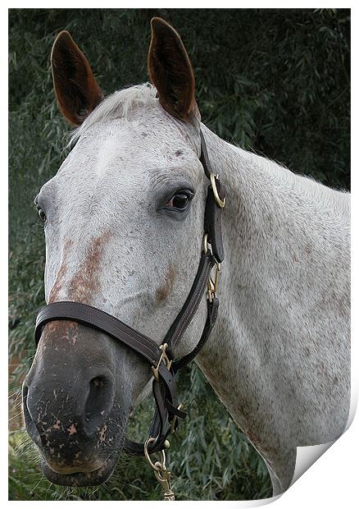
(1) Is the metal ring at <150, 462> more remote from the camera than point <260, 182>? (yes/no)
Solution: no
(2) Find the real distance, not the image one, between the white horse at <158, 261> and point <332, 352>. Reply in plain English.
Solution: The white horse at <158, 261> and point <332, 352> sit about 0.45 m from each other.
(3) How far back from the lens is the white horse? Reply in plain English.
Solution: The camera sees the white horse at a depth of 1.46 m.
(4) More than 2 m between the camera and point <280, 225>? (yes/no)
Solution: no
(5) What distance is point <332, 352> from the camera at? Reply in plain English.
Solution: In this image, the depth of point <332, 352> is roughly 1.71 m.
(6) Could you estimate how far point <229, 390> is from the camera? Reply in plain English.
Solution: Point <229, 390> has a depth from the camera of 1.67 m.
